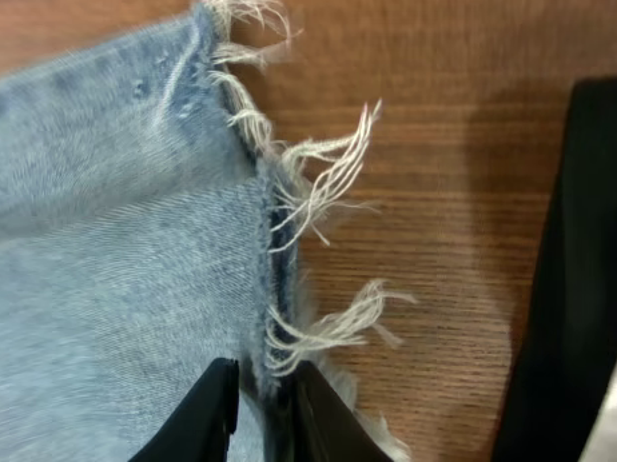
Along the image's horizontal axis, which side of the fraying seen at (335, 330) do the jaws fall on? left
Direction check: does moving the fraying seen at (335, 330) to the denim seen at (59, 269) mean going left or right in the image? left
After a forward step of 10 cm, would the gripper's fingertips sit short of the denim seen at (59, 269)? no
